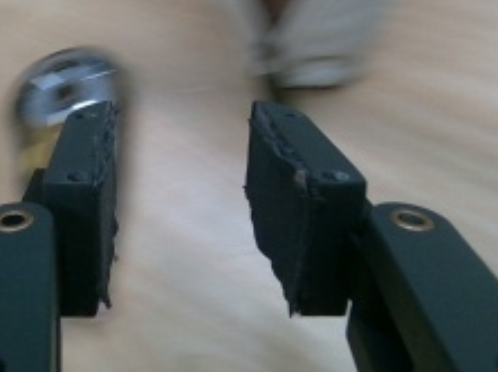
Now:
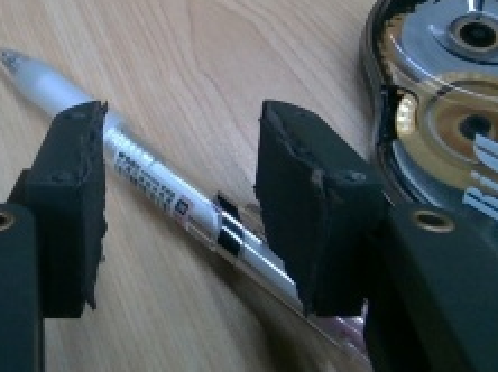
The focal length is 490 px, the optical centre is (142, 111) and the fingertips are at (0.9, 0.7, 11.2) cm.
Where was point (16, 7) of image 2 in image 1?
out of view
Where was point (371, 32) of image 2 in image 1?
[14, 106]
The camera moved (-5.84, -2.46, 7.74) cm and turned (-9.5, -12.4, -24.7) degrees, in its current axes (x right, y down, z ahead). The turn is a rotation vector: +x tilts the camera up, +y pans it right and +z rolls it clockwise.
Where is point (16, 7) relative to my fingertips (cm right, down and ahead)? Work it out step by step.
Same point in image 1: out of view, so can't triangulate
Depth by eye ≈ 17.4 cm
Right of the camera = (x − centre x) × depth / focal length = (16 − 142) × 17.4 / 490 = -4.5 cm
Down from the camera = (y − centre y) × depth / focal length = (7 − 111) × 17.4 / 490 = -3.7 cm
Offset = (right, down, depth) − fingertips = (-4.5, -3.7, 17.4) − (0.9, 0.7, 11.2) = (-5.4, -4.4, 6.2) cm
Between the fingers? no
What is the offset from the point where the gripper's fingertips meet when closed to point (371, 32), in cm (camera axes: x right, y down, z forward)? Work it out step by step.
Same point in image 1: (14, 106)
Lens distortion: small
Without the rotation = (14, 106) rotated by (9.5, 12.4, 24.7) degrees = (149, -3)
Disparity in x = 149 − 371 = -222 px
Pixels from centre = 149 − 142 = 7 px
Depth = (focal length × move right − pixels from centre × move ahead) / disparity = (490 × (-5.84) − 7 × 7.74) / (-222) = (-2861.6 − 54.18) / (-222) = -2915.78 / (-222) = 13.1 cm
Right of the camera = (x − centre x) × depth / focal length = (371 − 142) × 13.1 / 490 = 6.1 cm
Down from the camera = (y − centre y) × depth / focal length = (32 − 111) × 13.1 / 490 = -2.1 cm
Offset = (right, down, depth) − fingertips = (6.1, -2.1, 13.1) − (0.9, 0.7, 11.2) = (5.2, -2.8, 1.9) cm
Between the fingers? no
